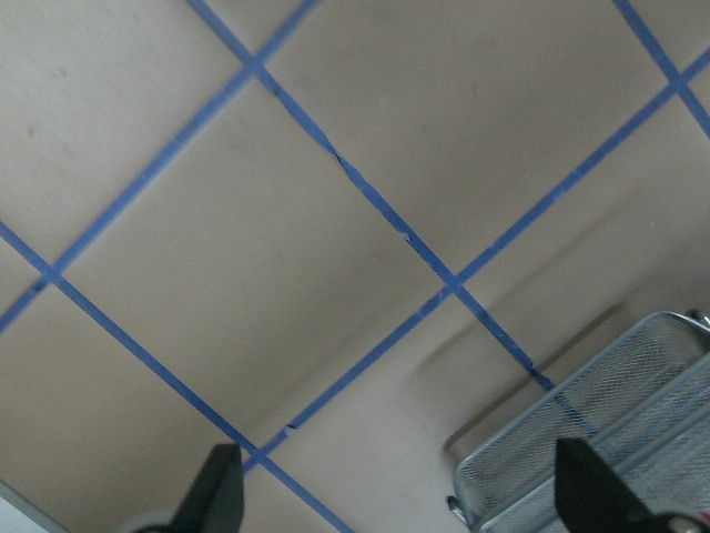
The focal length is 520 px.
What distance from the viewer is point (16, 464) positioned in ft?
1.55

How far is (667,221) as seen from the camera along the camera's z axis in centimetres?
43.3

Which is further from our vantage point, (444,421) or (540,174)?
(444,421)

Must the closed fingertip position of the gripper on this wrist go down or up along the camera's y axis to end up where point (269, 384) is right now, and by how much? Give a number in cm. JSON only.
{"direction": "down", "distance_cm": 4.7}

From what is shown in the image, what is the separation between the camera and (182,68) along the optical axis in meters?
0.39

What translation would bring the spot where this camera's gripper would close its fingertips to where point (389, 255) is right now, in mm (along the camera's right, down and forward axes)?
(16, -67, 274)

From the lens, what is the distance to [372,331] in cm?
45.0

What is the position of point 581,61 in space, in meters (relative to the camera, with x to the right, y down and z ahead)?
(0.174, -0.159, 0.400)

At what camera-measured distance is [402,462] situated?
0.48m

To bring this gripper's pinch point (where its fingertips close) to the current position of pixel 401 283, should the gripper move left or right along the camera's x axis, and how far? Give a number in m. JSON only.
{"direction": "right", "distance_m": 0.025}

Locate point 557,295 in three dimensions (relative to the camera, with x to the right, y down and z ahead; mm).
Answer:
(173, 25, 447)

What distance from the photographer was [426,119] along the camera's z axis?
40.7cm

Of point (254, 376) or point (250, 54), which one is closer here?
point (250, 54)

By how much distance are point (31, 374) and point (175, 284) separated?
15.5cm

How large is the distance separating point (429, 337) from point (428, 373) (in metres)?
0.04

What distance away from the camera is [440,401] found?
0.47m

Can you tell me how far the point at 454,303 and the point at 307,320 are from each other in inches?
5.01

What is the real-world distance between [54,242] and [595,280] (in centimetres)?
45.4

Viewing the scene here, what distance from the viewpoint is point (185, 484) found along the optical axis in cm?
48.2

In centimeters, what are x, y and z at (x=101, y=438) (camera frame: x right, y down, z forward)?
(-23.2, 15.6, 46.7)

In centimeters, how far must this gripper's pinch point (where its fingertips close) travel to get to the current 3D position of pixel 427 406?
32.1

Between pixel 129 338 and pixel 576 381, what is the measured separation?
1.290ft

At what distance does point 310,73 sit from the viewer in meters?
0.40

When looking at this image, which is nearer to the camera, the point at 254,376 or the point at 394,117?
the point at 394,117

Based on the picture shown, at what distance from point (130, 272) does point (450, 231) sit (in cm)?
26.9
